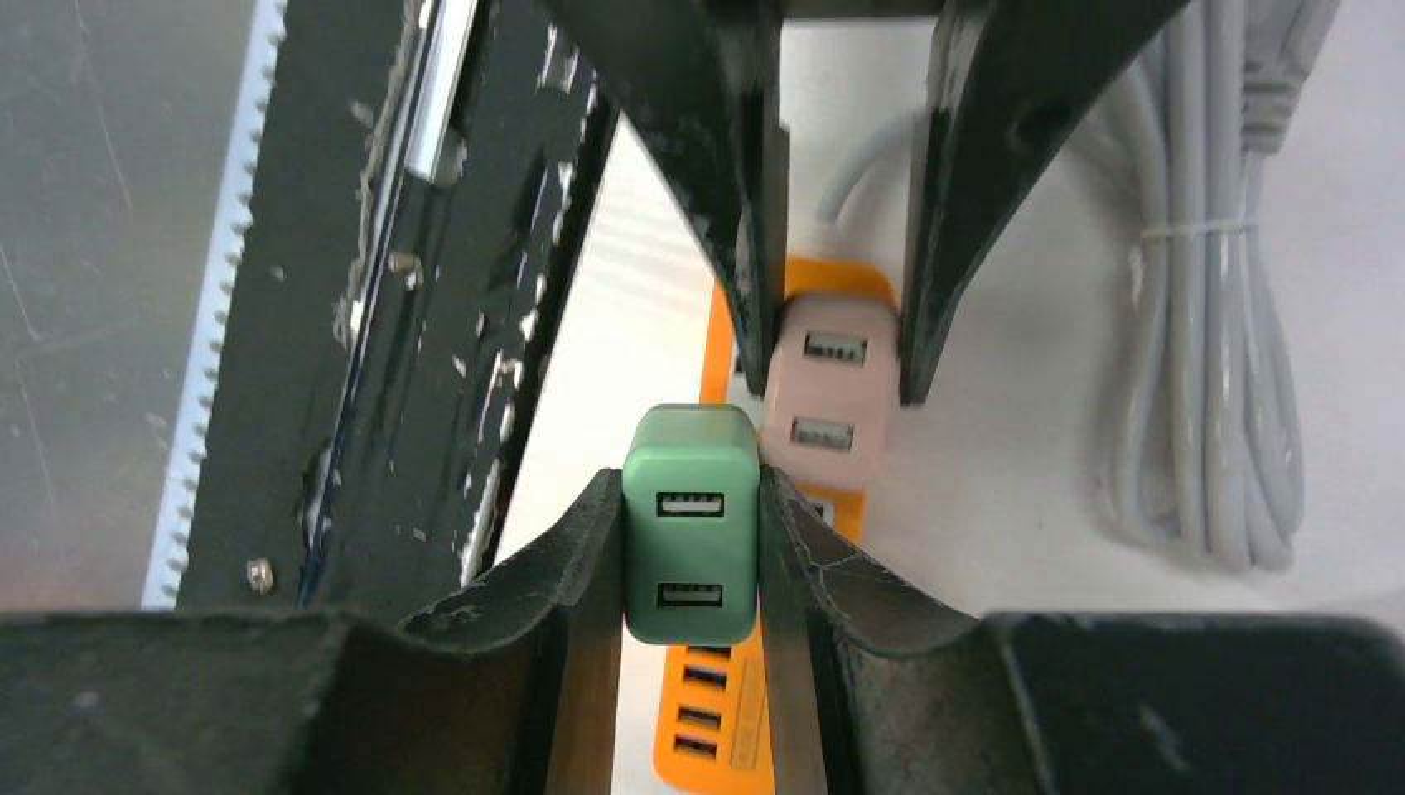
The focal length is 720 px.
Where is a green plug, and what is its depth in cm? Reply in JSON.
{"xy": [695, 459], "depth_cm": 13.0}
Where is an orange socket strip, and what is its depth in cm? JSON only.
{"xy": [714, 716], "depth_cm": 20.8}
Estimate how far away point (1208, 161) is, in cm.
16.6
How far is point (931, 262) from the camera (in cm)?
11.9
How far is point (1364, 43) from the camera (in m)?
0.19
